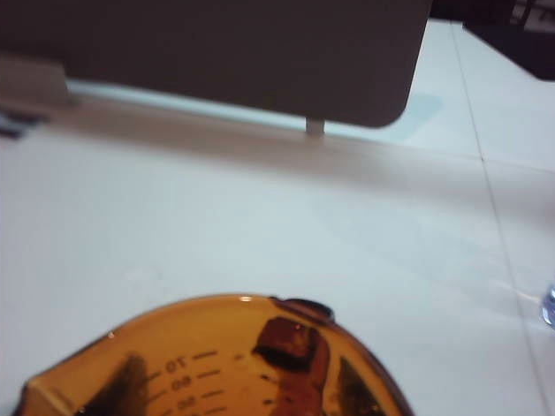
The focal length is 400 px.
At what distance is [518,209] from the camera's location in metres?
0.396

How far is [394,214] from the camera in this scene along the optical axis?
38.2 cm

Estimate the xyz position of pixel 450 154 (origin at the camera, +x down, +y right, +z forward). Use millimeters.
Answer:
(-65, 207, 482)

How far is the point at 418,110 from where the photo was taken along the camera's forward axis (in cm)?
58.2

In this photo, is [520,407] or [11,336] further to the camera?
[11,336]

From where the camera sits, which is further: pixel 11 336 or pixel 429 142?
pixel 429 142

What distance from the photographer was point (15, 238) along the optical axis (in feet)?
1.111

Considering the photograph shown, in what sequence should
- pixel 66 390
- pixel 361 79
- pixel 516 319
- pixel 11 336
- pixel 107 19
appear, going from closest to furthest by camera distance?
pixel 66 390, pixel 11 336, pixel 516 319, pixel 361 79, pixel 107 19

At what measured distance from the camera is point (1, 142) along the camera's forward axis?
0.461 metres

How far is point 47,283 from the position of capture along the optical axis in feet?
0.987

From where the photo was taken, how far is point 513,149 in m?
0.496

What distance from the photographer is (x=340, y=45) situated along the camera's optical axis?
42.3 cm

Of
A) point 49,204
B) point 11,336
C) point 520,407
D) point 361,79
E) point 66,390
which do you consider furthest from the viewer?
point 361,79

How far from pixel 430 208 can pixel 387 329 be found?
0.160m

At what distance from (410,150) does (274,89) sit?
180 mm

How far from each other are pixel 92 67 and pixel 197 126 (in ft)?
0.528

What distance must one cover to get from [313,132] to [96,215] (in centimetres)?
27.0

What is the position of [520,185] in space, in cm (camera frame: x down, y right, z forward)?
(-2.4, 26.1, 43.1)

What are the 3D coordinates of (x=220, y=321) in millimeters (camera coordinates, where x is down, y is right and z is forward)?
(23, -12, 83)

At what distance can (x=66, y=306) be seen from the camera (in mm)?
285

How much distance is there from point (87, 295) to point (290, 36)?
32.1cm

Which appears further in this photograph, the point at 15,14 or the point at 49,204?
the point at 15,14

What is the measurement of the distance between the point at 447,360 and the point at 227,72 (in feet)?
1.254
